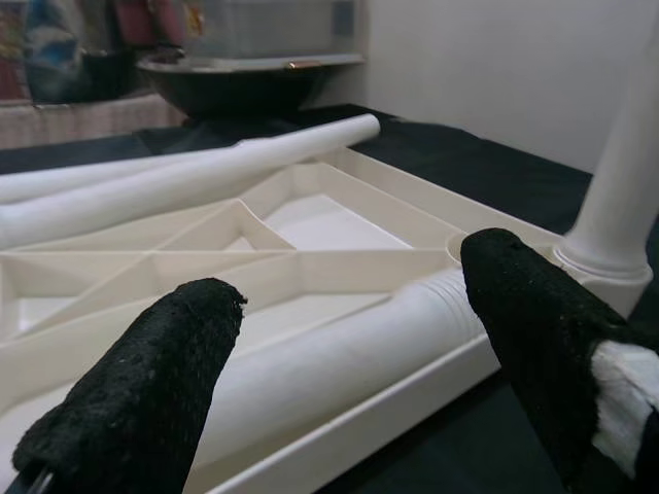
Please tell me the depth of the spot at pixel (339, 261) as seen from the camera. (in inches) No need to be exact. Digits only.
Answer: 11
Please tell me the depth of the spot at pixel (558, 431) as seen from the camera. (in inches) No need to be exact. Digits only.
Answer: 3
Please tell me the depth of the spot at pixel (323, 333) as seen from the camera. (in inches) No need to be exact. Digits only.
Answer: 7
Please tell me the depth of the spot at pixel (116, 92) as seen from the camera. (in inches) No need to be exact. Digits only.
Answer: 37
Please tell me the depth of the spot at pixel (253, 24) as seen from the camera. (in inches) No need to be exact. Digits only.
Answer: 27
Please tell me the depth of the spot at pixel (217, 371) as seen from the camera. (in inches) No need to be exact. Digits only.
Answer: 3
